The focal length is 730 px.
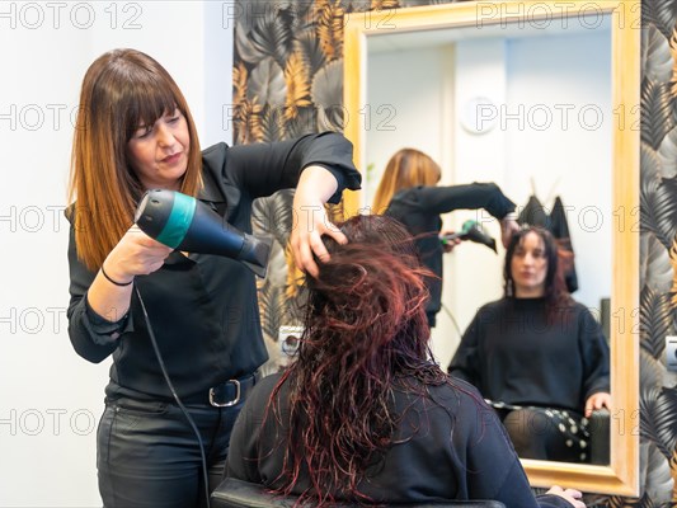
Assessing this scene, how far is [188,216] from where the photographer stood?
1213 millimetres

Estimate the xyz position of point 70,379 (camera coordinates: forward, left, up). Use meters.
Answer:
(2.57, 0.95, -0.44)

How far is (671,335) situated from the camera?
2.15 metres

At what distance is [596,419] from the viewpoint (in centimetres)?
218

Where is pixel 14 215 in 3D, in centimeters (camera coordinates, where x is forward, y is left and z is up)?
(234, 104, 12)

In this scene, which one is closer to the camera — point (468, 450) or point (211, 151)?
point (468, 450)

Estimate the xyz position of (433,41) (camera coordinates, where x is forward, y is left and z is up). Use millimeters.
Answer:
(2344, -308, 689)

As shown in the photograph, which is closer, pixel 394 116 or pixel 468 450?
pixel 468 450

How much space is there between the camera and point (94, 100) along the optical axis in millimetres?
1517

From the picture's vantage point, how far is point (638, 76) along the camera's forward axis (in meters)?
2.15

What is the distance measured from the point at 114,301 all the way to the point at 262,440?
398 mm

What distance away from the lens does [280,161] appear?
165 centimetres

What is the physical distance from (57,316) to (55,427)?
382 millimetres

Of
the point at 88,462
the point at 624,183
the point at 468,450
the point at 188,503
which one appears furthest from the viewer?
the point at 88,462

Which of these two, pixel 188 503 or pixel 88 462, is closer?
pixel 188 503

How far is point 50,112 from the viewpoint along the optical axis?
2490mm

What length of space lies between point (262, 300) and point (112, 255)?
1.33 metres

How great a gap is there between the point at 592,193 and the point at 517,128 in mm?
304

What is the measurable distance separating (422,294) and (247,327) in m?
0.60

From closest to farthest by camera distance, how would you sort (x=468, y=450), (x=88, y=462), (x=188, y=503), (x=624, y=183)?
(x=468, y=450), (x=188, y=503), (x=624, y=183), (x=88, y=462)

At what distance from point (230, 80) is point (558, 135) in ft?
3.84

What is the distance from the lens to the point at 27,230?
2.40 m

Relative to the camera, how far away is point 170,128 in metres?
1.56
